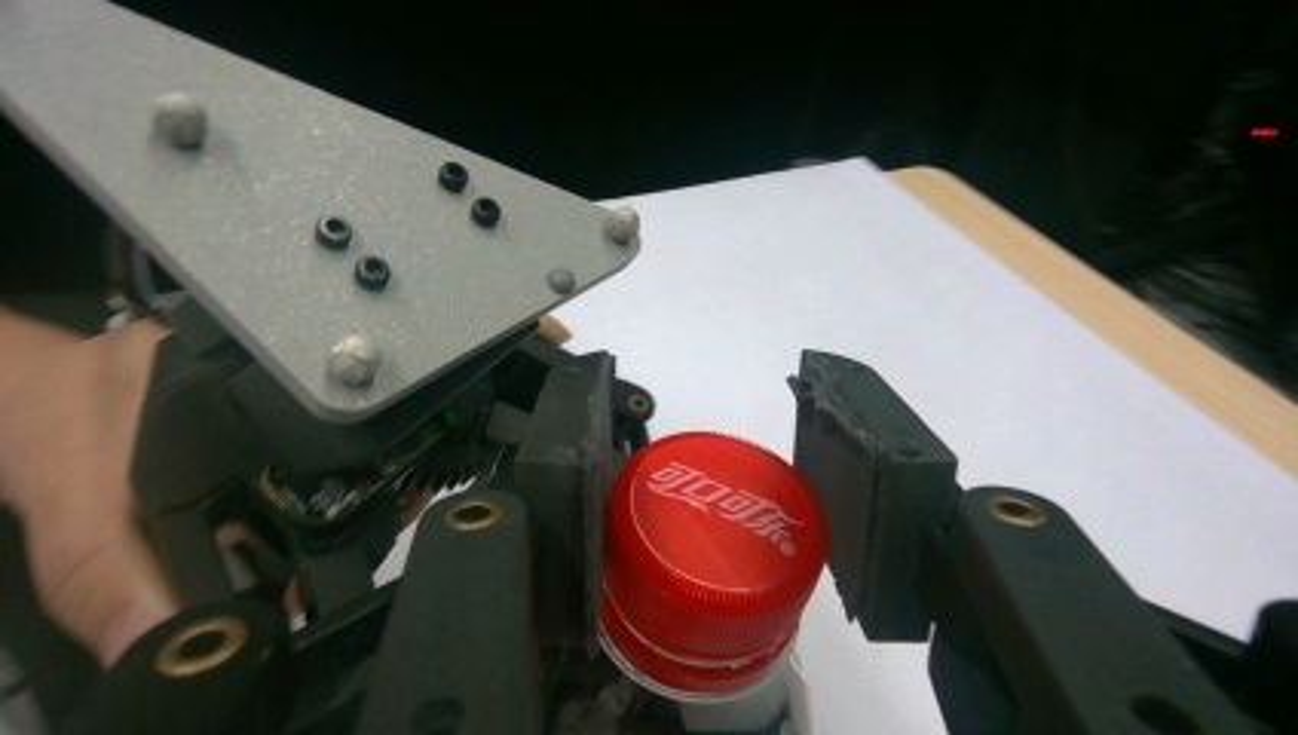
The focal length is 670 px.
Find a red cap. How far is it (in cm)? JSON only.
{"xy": [714, 546], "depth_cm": 8.4}
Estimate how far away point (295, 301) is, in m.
0.098
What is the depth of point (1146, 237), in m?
1.586
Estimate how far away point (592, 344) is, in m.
0.405
